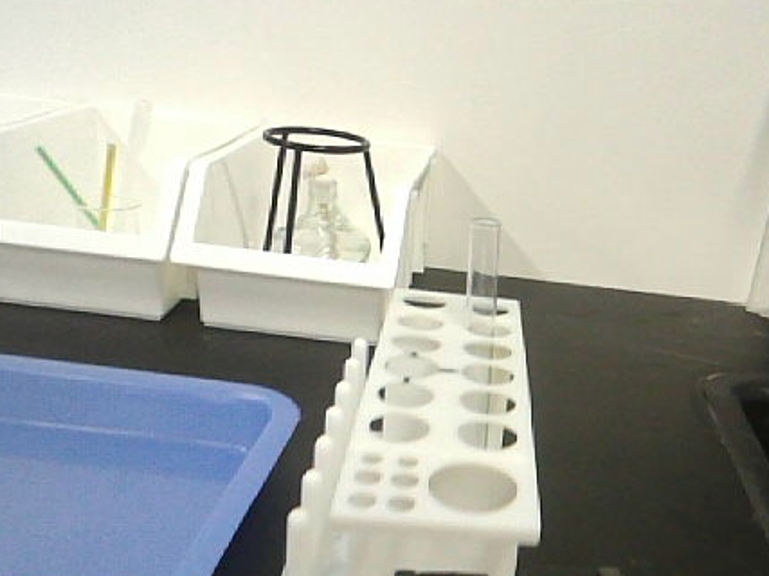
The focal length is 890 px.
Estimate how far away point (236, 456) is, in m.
0.481
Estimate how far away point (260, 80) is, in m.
0.778
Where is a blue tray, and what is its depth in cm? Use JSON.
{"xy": [92, 490], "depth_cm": 44.3}
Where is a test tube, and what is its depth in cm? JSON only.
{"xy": [485, 245], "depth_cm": 42.6}
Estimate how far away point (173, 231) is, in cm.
61.4
